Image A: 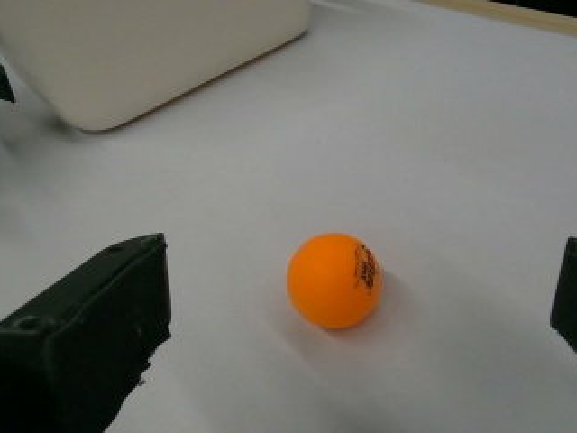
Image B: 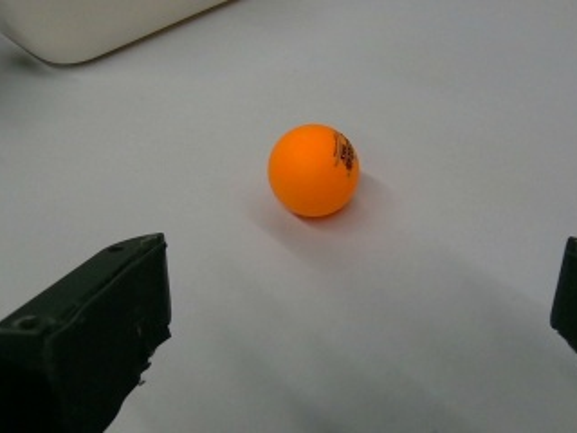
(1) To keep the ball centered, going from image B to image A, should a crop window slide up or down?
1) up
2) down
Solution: 2
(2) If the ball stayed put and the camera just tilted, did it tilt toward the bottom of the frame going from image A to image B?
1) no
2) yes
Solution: 2
